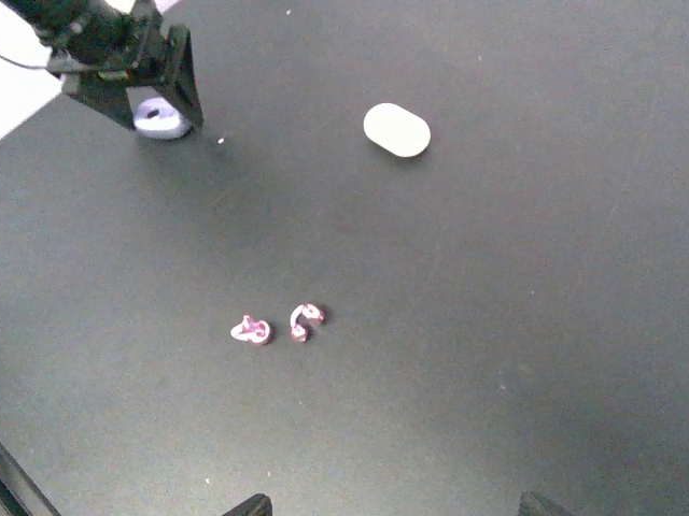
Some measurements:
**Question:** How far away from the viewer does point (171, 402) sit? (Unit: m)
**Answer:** About 0.348 m.

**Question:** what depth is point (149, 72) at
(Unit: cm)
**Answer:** About 42.7 cm.

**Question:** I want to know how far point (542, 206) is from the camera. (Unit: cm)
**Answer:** About 36.0 cm.

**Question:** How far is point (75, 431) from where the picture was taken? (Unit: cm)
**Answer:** About 35.4 cm.

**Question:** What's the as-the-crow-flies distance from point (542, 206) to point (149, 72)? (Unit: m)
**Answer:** About 0.359 m.

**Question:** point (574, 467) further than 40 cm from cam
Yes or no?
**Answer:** No.

